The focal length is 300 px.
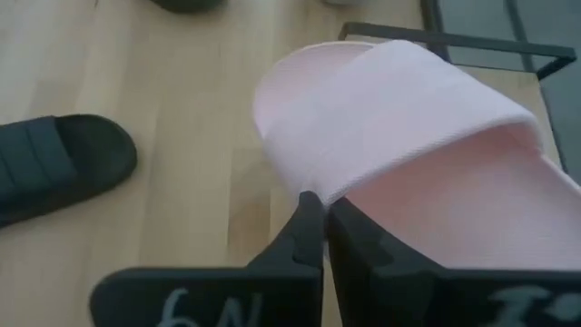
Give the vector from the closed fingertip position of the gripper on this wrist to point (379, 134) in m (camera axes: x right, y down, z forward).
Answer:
(0.022, -0.028, -0.001)

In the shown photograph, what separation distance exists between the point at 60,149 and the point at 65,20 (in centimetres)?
20.9

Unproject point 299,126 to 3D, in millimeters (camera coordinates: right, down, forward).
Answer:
(4, -15, 127)

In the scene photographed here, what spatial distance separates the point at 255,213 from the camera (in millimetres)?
347

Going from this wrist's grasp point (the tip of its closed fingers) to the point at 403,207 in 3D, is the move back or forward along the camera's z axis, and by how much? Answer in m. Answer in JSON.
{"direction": "forward", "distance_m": 0.036}

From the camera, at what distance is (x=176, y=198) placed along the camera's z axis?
1.106 ft

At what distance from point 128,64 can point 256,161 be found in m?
0.208

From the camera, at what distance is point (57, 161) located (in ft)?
0.916

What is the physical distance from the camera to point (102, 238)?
31.3 centimetres

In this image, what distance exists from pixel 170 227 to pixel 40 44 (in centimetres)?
28.8

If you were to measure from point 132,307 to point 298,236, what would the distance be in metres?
0.041

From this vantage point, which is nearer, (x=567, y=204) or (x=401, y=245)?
(x=401, y=245)

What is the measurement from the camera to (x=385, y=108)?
4.49 inches

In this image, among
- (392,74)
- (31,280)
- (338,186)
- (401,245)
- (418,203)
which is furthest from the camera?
(31,280)

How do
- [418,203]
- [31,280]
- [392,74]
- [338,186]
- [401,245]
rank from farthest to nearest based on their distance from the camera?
[31,280]
[418,203]
[392,74]
[338,186]
[401,245]

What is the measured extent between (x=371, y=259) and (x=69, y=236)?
0.358 meters

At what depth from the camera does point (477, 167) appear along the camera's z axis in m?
0.145

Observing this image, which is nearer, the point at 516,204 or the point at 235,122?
the point at 516,204

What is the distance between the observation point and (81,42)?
37.4 centimetres

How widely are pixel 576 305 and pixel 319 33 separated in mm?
453

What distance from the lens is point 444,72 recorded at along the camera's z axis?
0.393 ft

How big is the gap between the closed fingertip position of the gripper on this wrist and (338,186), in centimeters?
1.4

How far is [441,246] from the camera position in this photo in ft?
0.462

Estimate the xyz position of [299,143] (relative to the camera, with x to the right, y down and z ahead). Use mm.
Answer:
(4, -7, 123)

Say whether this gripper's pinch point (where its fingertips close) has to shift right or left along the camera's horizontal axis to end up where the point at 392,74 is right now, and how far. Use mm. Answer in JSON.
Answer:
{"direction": "right", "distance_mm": 33}

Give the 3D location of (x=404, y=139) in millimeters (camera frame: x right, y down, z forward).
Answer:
(41, -8, 103)

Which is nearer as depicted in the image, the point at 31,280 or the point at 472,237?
the point at 472,237
